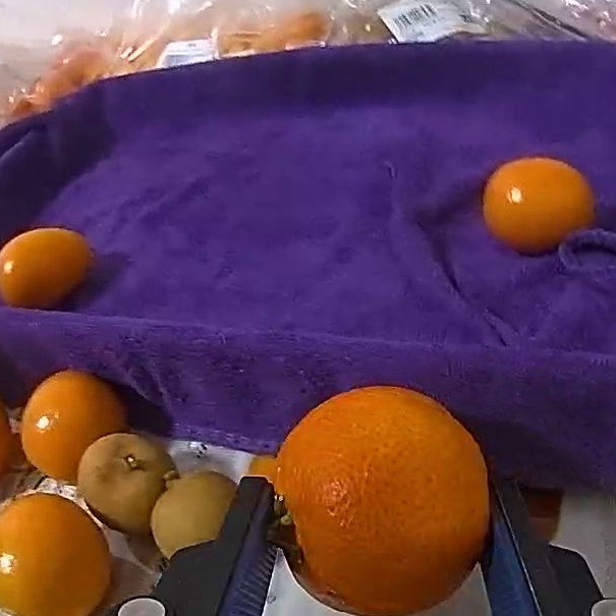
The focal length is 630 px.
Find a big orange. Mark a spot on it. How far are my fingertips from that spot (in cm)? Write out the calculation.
Where the fingertips would meet: at (382, 508), depth ≈ 12.9 cm
Big orange: at (384, 501), depth ≈ 10.1 cm
Ahead = object depth - fingertip depth = 10.1 - 12.9 = -2.8 cm
Right of the fingertips ≈ 0.0 cm
Down from the fingertips ≈ -0.9 cm
Total distance = √(ahead² + right² + down²) = √((-2.8)² + 0.0² + (-0.9)²) = 2.9 cm
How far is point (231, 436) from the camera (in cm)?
16.7
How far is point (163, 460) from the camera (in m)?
0.15
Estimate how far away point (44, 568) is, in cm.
12.4
